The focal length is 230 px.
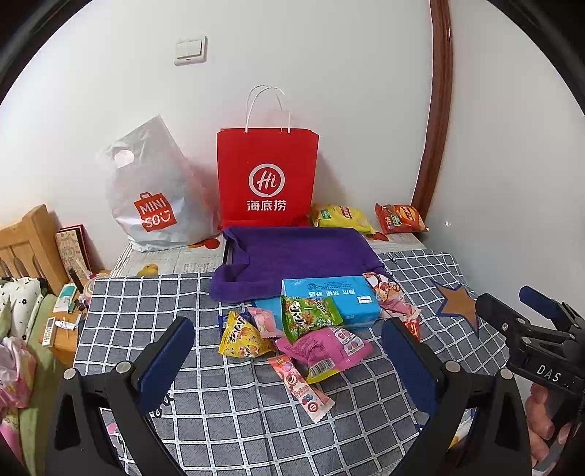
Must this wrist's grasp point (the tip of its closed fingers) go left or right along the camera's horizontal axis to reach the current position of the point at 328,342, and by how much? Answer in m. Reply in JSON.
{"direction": "right", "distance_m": 0.053}

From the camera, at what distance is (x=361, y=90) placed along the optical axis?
512 mm

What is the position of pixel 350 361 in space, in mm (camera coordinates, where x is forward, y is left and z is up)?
(277, -86, -147)

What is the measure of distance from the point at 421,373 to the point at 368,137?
2.321 feet

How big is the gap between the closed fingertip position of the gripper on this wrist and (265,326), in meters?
0.209

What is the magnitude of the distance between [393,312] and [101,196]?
870mm

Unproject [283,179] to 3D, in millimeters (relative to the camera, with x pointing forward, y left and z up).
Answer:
(507, 12, 176)

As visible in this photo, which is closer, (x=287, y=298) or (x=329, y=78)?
(x=287, y=298)

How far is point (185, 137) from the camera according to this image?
50.8cm

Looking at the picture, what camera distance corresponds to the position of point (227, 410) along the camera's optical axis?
0.780 feet

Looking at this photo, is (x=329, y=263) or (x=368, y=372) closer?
(x=368, y=372)

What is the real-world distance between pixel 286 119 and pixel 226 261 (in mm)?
411

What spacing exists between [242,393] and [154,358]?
0.800ft

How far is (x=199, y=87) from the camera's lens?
437mm

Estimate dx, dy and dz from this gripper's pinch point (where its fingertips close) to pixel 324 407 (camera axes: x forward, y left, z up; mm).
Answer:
(96, -45, -152)

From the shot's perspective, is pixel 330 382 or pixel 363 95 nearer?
pixel 330 382

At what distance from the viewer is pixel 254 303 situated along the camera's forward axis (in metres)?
0.400

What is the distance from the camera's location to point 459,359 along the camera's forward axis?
0.296 meters

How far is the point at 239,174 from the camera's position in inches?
18.96

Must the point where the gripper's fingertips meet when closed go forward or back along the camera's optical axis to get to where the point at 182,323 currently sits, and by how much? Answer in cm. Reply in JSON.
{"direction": "back", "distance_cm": 3.8}

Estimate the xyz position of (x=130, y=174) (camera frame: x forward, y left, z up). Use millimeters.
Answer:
(358, 325, 165)

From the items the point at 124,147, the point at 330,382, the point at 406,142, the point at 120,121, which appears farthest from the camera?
the point at 406,142

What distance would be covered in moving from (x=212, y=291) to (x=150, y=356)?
1.109 feet

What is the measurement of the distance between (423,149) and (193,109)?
2.514 ft

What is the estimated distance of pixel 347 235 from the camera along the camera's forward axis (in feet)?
1.895

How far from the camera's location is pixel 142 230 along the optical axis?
0.459 metres

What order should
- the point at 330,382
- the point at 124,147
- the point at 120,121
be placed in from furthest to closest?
the point at 120,121 → the point at 124,147 → the point at 330,382
